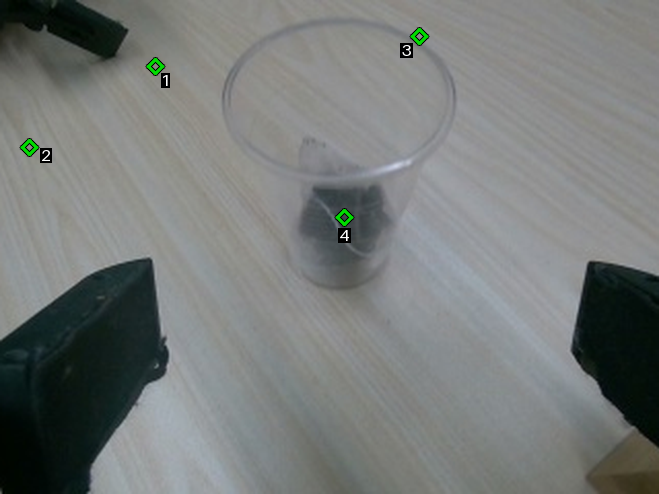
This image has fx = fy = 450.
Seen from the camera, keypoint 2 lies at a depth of 25 centimetres.
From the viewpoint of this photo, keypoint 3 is 29 centimetres away.
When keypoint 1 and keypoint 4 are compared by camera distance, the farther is keypoint 1.
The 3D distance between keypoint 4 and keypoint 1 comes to 21 centimetres.
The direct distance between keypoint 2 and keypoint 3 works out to 25 centimetres.
